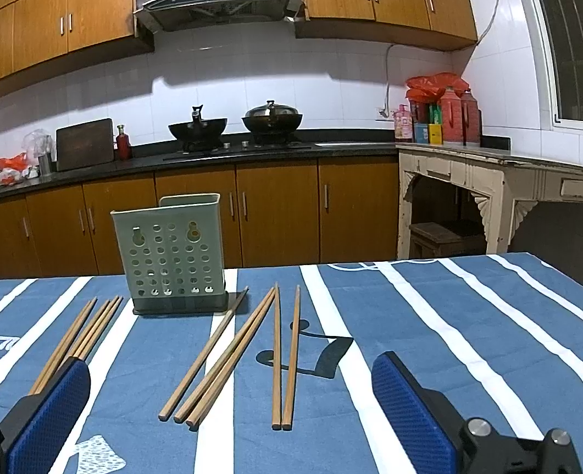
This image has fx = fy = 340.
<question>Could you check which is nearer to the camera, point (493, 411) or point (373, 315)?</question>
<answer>point (493, 411)</answer>
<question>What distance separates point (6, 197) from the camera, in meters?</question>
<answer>1.35m</answer>
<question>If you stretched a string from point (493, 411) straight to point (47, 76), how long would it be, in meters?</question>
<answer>2.56m</answer>
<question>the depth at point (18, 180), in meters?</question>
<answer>1.70m</answer>
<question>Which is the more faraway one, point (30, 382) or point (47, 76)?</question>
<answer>point (47, 76)</answer>
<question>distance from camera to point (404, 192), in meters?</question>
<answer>1.54m</answer>
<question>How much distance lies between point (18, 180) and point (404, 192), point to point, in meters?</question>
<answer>2.34m</answer>
